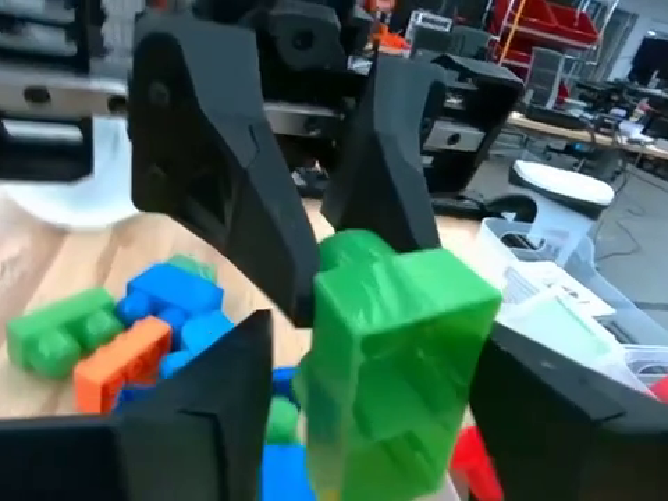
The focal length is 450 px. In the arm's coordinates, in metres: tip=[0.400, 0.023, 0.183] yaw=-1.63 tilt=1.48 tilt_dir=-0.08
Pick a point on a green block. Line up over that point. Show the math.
Green block: at (61, 331)
Where the gripper would land: (370, 328)
Offset right in the picture ≈ -0.159 m
Offset up in the picture ≈ 0.146 m
Picture right, in the arm's axes = (cos(yaw), sin(yaw)) = (cos(-1.63), sin(-1.63)) = (-0.059, -0.998)
Picture up, in the arm's axes = (-sin(yaw), cos(yaw)) = (0.998, -0.059)
Move = offset right × picture right + offset up × picture up = -0.159 × (-0.059, -0.998) + 0.146 × (0.998, -0.059) = (0.155, 0.150) m
Goal = tip + move = (0.400, 0.023) + (0.155, 0.150) = (0.555, 0.173) m
Length of the move = √(0.155² + 0.150²) = 0.216 m
Lined up before moving (within 0.02 m)? 0.216 ≥ 0.02, so no
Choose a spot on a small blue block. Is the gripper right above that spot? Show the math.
Small blue block: at (176, 287)
Where the gripper would land: (370, 328)
Offset right in the picture ≈ -0.105 m
Offset up in the picture ≈ 0.209 m
Picture right, in the arm's axes = (cos(yaw), sin(yaw)) = (cos(-1.63), sin(-1.63)) = (-0.059, -0.998)
Picture up, in the arm's axes = (-sin(yaw), cos(yaw)) = (0.998, -0.059)
Move = offset right × picture right + offset up × picture up = -0.105 × (-0.059, -0.998) + 0.209 × (0.998, -0.059) = (0.215, 0.092) m
Goal = tip + move = (0.400, 0.023) + (0.215, 0.092) = (0.615, 0.115) m
Length of the move = √(0.215² + 0.092²) = 0.234 m
Lined up (within 0.02 m)? 0.234 ≥ 0.02, so no
